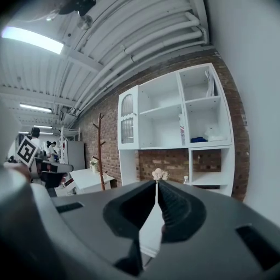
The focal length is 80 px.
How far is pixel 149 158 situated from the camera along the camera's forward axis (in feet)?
3.376

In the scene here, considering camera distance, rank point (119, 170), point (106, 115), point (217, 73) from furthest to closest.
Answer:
point (106, 115) → point (119, 170) → point (217, 73)

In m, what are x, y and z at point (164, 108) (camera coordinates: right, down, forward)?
(0.186, -0.255, 0.604)

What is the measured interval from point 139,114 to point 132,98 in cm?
21.7

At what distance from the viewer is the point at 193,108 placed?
0.565 metres

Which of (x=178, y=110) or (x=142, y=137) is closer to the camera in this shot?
(x=178, y=110)

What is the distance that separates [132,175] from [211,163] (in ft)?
2.989

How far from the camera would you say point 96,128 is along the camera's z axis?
1.994 m

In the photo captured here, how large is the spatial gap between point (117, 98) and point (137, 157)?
46.25 inches

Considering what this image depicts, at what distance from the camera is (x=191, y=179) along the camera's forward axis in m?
0.455

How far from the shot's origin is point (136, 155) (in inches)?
45.48

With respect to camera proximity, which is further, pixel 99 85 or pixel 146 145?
pixel 99 85

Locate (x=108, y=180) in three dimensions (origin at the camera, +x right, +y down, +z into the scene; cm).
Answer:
(-57.6, 69.3, 135.9)

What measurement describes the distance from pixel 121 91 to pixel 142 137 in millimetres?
1239

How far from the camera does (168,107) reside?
590mm

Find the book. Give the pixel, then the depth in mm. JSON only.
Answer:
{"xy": [181, 128], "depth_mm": 579}

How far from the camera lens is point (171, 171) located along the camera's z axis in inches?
33.09

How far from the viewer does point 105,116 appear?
5.719ft
